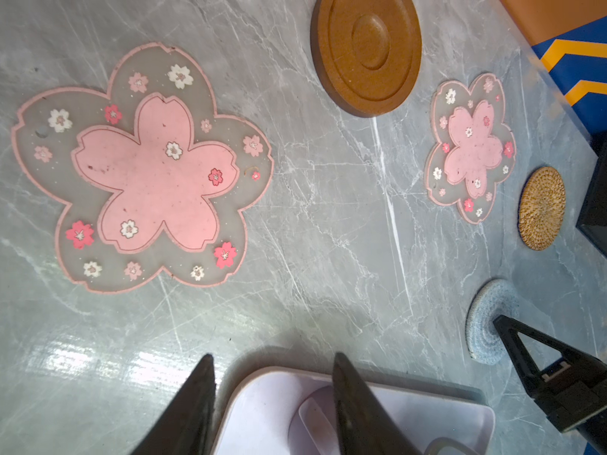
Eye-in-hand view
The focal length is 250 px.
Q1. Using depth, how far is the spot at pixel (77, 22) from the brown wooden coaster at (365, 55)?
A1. About 20.7 centimetres.

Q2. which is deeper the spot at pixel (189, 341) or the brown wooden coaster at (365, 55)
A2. The brown wooden coaster at (365, 55).

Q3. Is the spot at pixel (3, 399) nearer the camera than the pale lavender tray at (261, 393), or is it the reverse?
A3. The spot at pixel (3, 399).

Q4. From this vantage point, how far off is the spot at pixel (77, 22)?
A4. About 13.2 centimetres.

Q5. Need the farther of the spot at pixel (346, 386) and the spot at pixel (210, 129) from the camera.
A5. The spot at pixel (210, 129).

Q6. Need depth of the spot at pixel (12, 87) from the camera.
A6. About 12.2 centimetres.

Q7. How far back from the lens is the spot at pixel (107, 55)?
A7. About 14.1 centimetres.

